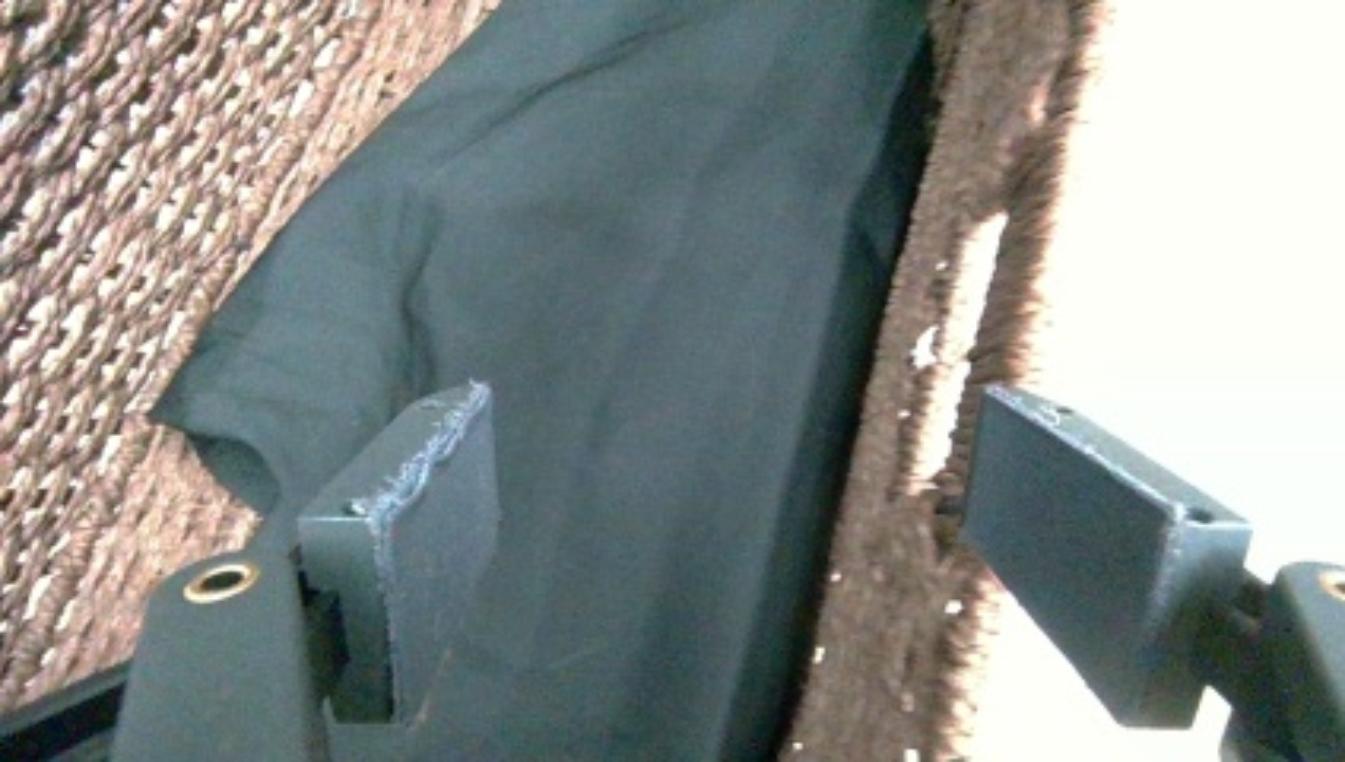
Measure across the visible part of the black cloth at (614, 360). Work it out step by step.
True size ≈ 21.2 cm
Edges: (252, 272), (853, 418)
Size in the image = √((853 - 252)² + (418 - 272)²) = 618 px
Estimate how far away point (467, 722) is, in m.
0.190
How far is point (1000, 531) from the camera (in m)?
0.092
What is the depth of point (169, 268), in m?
0.243
